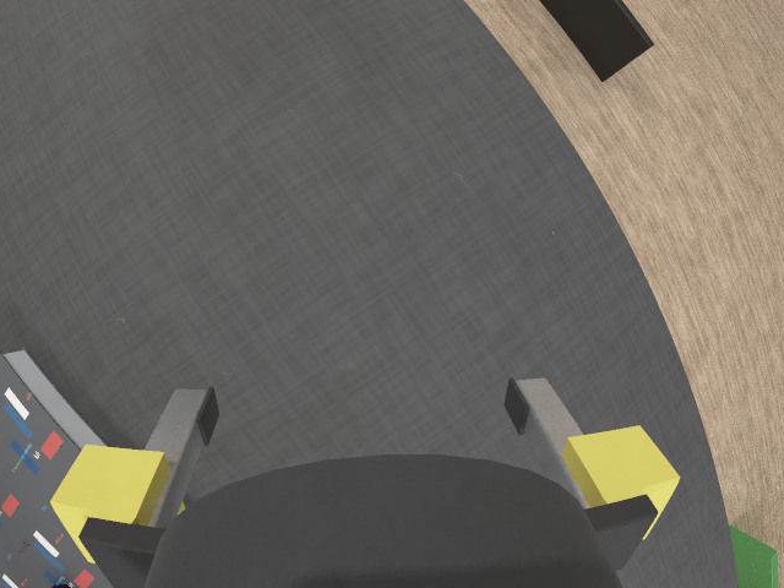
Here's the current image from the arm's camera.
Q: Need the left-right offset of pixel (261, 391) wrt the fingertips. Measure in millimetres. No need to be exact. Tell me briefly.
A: Roughly 47 millimeters to the left for pixel (261, 391).
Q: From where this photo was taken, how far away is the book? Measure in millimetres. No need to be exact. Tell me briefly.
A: About 178 millimeters.
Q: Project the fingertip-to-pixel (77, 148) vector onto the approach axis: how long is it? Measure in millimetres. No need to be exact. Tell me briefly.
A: About 129 millimeters, forward only.
